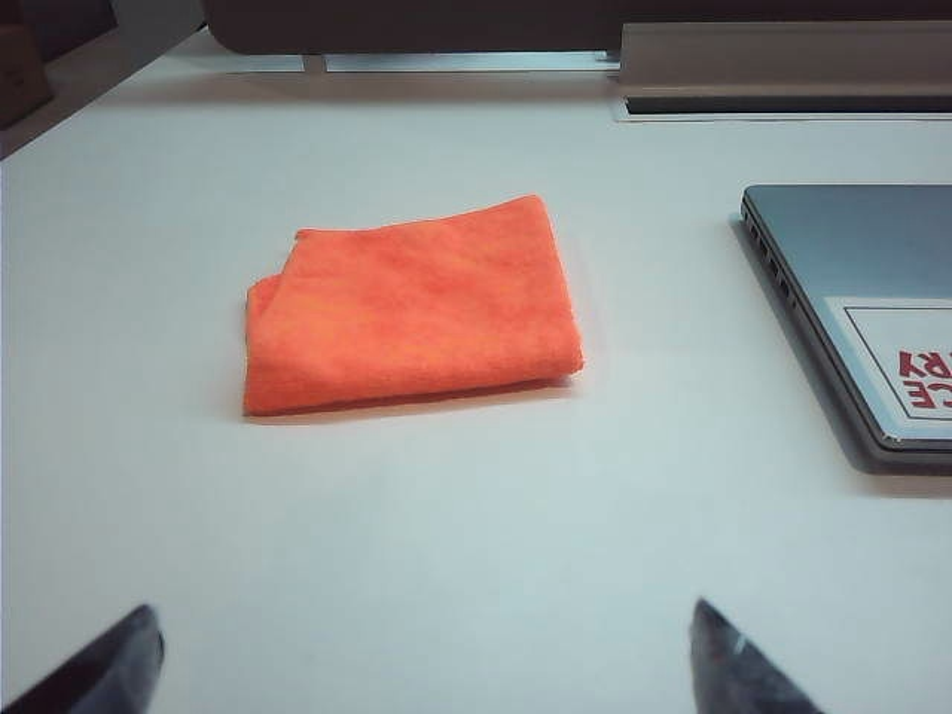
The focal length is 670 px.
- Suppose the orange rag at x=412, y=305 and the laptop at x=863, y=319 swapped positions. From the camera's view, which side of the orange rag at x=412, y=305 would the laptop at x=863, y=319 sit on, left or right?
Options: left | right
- left
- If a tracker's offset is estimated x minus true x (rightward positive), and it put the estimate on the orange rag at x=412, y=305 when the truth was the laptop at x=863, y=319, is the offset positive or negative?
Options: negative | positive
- negative
